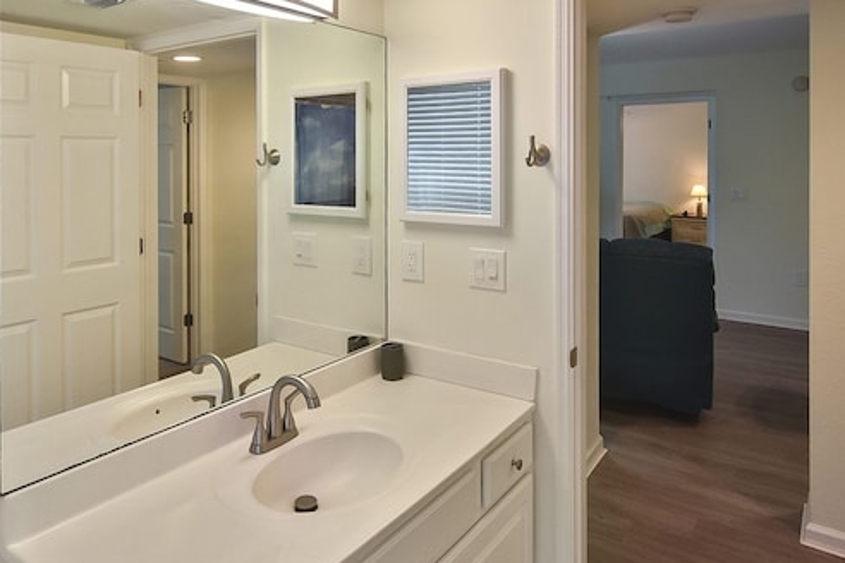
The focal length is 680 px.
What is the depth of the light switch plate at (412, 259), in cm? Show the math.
Endpoints: (413, 241), (412, 282)
Real size ≈ 13.4 cm
Size in pixels = √((413 − 412)² + (282 − 241)²) = 41 px
Depth = focal length × real size / size in pixels = 680 × 13.4 / 41 = 222.2 cm
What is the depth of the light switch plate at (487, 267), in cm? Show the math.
Endpoints: (487, 249), (487, 290)
Real size ≈ 12.5 cm
Size in pixels = 290 − 249 = 41 px
Depth = focal length × real size / size in pixels = 680 × 12.5 / 41 = 207.3 cm
